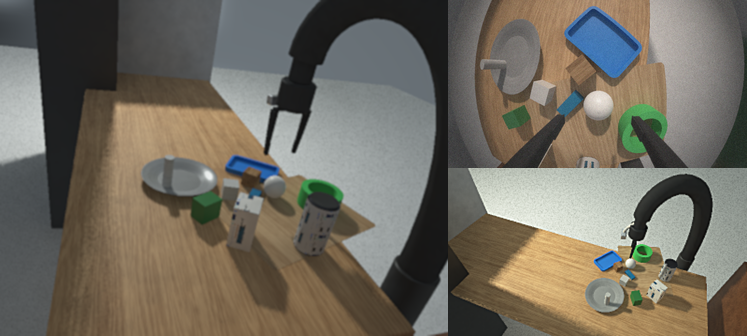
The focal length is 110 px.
I'm checking: the ball at x=598, y=105 further than 400mm from the camera? Reply YES or NO.
NO
How far away from the viewer does the spot at x=547, y=51 sit? (Unit: mm)
215
Work out how much farther the plate at x=516, y=56 lies from the camera than the cube at x=580, y=69 does. (Unit: mm)
28
